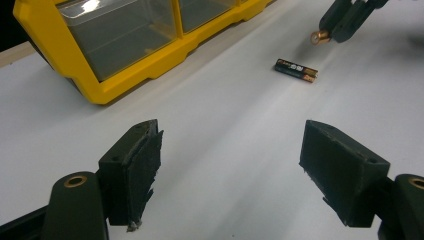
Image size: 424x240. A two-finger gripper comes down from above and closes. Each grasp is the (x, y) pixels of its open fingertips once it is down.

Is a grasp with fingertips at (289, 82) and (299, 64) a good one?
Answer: Yes

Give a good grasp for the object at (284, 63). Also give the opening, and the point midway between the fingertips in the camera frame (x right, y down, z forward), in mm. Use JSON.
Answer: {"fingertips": [[260, 65], [331, 84]], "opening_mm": 86, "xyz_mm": [100, -56, 265]}

